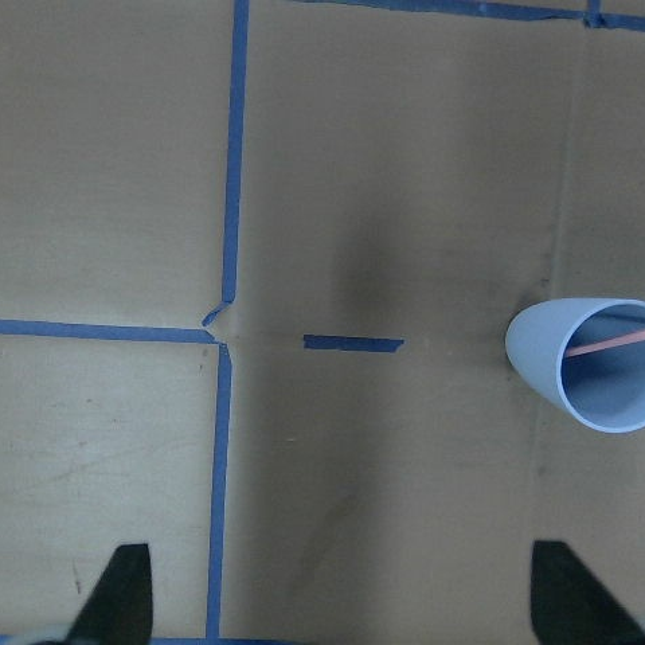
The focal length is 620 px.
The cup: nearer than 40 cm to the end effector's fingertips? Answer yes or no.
yes
